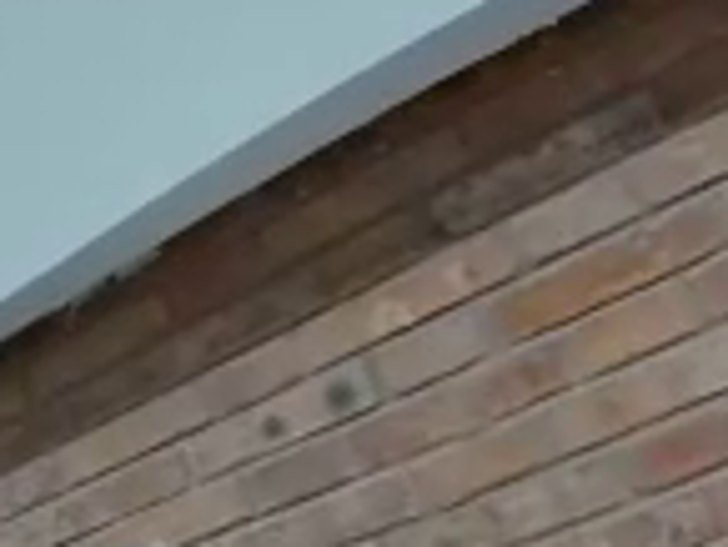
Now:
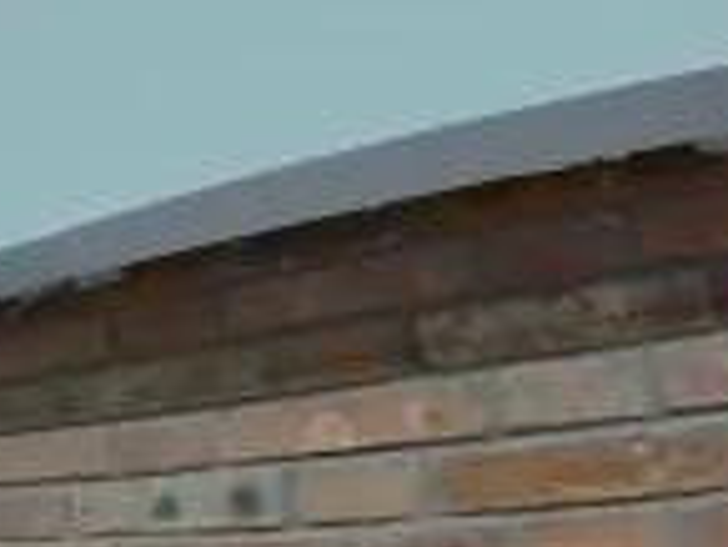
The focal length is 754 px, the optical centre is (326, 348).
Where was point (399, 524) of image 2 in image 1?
[474, 367]
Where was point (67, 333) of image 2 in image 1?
[126, 319]
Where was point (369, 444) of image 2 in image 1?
[425, 313]
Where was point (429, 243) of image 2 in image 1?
[418, 137]
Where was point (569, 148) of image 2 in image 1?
[514, 26]
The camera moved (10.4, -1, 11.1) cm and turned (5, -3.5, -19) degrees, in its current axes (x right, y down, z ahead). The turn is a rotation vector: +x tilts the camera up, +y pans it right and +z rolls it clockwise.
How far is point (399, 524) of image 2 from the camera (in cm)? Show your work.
Match in image 1: (474, 367)
Lens distortion: small
Without the rotation = (474, 367) rotated by (-5, 3.5, 19) degrees = (498, 489)
Parallax in x = 498 − 399 = 99 px
Pixels from centre = 498 − 326 = 172 px
Depth = (focal length × move right − pixels from centre × move ahead) ÷ parallax = (754 × 10.4 − 172 × 11.1) ÷ 99 = (7841.6 − 1909.2) ÷ 99 = 5932.4 ÷ 99 = 59.9 cm
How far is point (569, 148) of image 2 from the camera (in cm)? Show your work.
Match in image 1: (514, 26)
Lens distortion: too large to triangulate
Depth ≈ 53.3 cm
